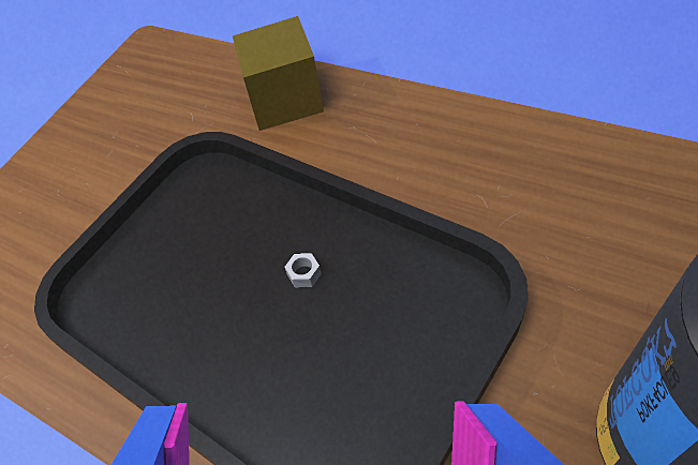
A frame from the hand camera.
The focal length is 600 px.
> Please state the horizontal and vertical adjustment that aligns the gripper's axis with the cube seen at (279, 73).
0.2 cm to the left / 10.1 cm up
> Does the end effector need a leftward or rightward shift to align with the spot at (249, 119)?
left
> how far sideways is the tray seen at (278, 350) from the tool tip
0.4 cm to the left
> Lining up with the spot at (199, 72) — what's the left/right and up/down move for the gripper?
5.9 cm to the left / 11.2 cm up
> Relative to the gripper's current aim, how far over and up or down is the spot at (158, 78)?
9.1 cm to the left / 10.8 cm up
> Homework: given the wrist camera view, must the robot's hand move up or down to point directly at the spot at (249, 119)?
up
